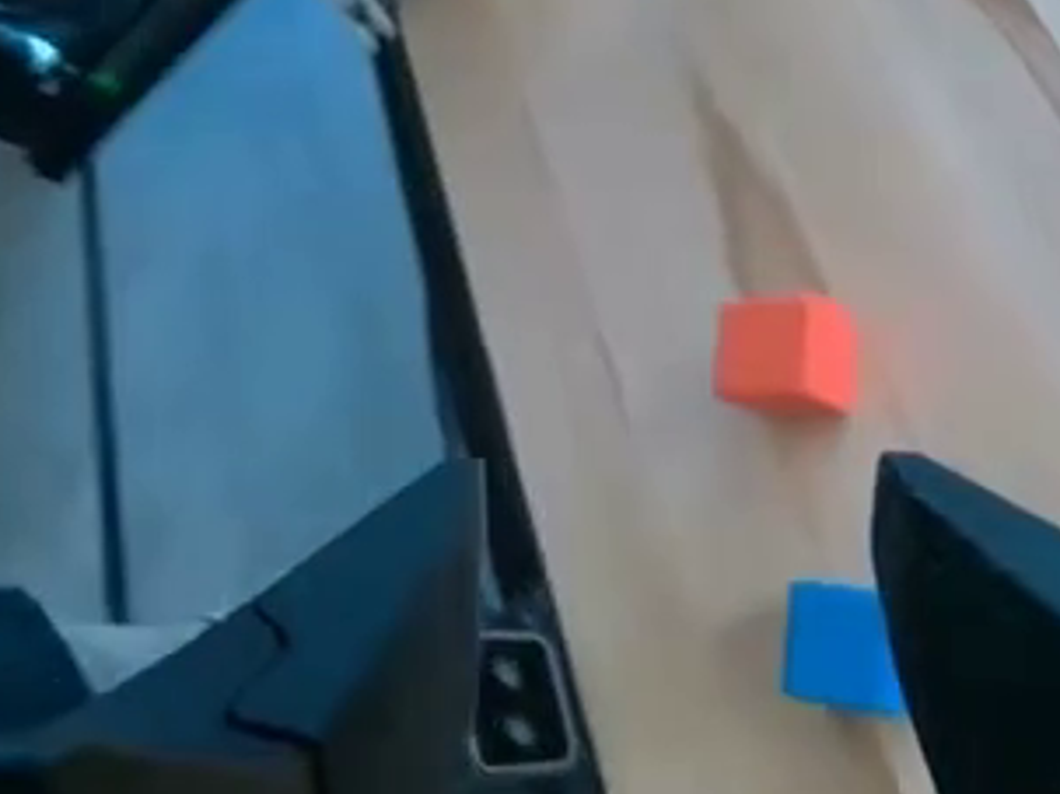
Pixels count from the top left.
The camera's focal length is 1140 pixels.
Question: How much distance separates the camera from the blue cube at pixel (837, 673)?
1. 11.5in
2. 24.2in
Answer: 1. 11.5in

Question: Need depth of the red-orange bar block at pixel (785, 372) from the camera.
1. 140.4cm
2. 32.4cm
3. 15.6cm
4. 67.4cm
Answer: 2. 32.4cm

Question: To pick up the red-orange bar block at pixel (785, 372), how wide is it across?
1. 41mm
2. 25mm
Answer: 1. 41mm

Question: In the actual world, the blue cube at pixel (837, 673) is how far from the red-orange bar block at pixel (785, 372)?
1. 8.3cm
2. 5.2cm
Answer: 1. 8.3cm

